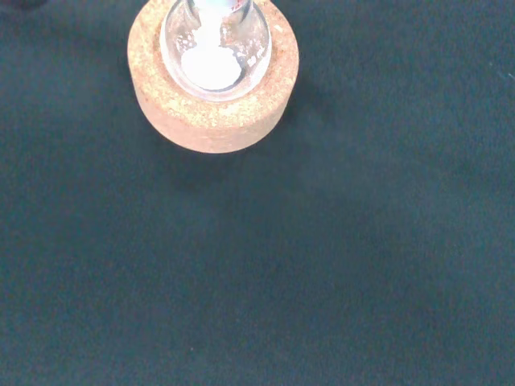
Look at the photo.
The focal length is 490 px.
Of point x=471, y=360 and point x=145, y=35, point x=471, y=360 is lower.
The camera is 22.9 cm above the tabletop.
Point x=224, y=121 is 2.8 cm above the tabletop.
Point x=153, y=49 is 3.2 cm above the tabletop.
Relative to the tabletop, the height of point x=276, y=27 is 2.9 cm.
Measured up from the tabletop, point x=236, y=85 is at 3.1 cm.
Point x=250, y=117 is 2.8 cm above the tabletop.
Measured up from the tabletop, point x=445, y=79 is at 0.0 cm.
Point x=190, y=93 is 3.0 cm above the tabletop.
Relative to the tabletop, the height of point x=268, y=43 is 3.6 cm.
